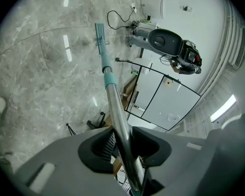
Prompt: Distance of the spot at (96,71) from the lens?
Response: Looks like 0.744 m.

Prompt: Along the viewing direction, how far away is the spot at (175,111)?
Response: Around 1.129 m.

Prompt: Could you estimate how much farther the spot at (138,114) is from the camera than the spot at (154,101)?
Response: The spot at (138,114) is 2.723 m farther back.

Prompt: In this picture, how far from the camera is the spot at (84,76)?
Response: 0.613 m from the camera.

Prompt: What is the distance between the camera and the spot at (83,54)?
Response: Somewhere near 0.485 m.

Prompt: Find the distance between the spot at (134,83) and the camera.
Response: About 2.425 m.

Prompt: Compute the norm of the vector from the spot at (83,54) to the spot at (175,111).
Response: I get 1.810 m.

